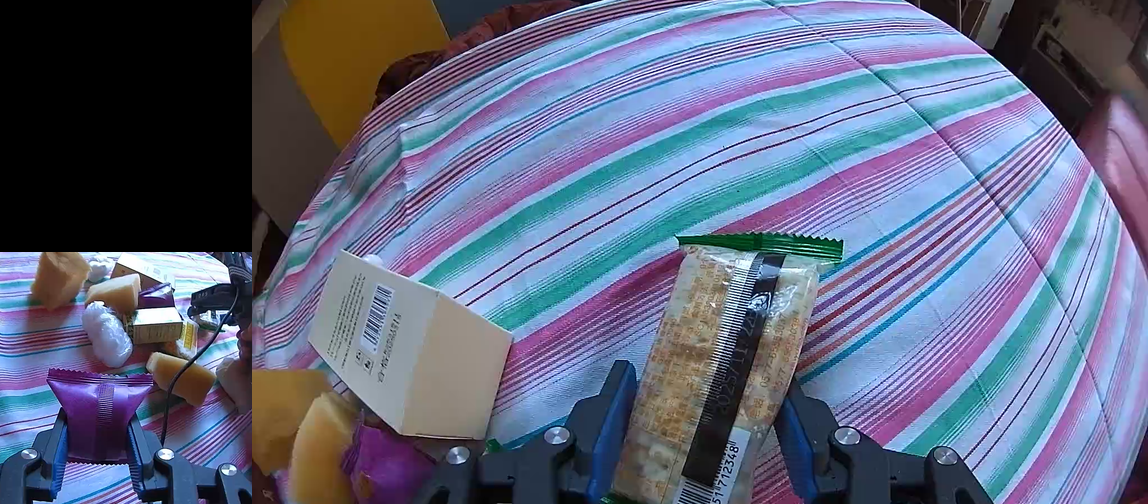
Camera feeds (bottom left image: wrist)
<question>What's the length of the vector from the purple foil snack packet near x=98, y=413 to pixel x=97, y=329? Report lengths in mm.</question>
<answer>Roughly 140 mm in a straight line.</answer>
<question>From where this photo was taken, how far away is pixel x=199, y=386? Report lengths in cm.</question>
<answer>Pixel x=199, y=386 sits about 21.7 cm away.</answer>
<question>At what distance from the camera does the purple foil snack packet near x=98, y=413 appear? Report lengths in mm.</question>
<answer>Roughly 101 mm.</answer>
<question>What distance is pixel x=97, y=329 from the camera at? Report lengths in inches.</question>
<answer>It's 8.7 in away.</answer>
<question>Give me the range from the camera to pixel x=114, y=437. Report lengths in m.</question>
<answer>Around 0.102 m.</answer>
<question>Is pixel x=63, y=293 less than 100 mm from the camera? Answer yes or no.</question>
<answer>No.</answer>
